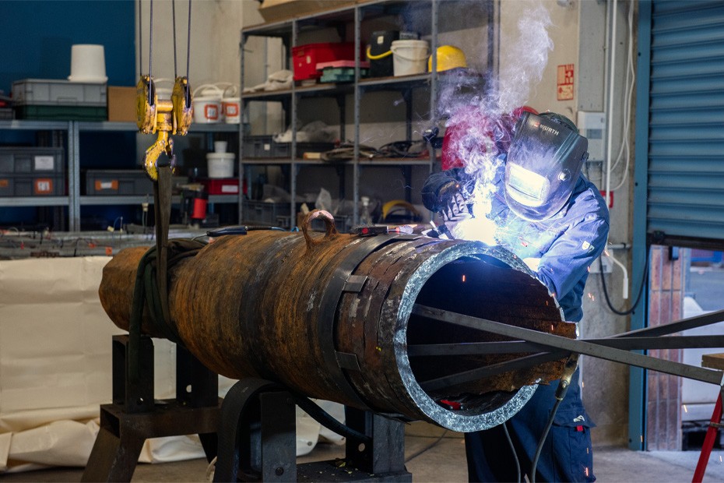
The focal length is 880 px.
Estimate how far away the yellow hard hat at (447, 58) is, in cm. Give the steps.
Opposite edges: (427, 62), (465, 55)
Real size: about 23.3 cm
Apparent size = sqrt((465 - 427)^2 + (62 - 55)^2) = 39 px
Depth = focal length * real size / apparent size = 880 * 23.3 / 39 = 525.7 cm
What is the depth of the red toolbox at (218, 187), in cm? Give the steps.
Opposite edges: (204, 187), (239, 186)
Real size: about 31.1 cm
Apparent size = sqrt((239 - 204)^2 + (187 - 186)^2) = 35 px
Depth = focal length * real size / apparent size = 880 * 31.1 / 35 = 781.9 cm
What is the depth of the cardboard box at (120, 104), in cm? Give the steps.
Opposite edges: (121, 86), (121, 122)
Real size: about 30.6 cm
Apparent size = 122 - 86 = 36 px
Depth = focal length * real size / apparent size = 880 * 30.6 / 36 = 748.0 cm
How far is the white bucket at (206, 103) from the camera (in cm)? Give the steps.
Opposite edges: (207, 84), (207, 123)
Real size: about 35.4 cm
Apparent size = 123 - 84 = 39 px
Depth = focal length * real size / apparent size = 880 * 35.4 / 39 = 798.8 cm
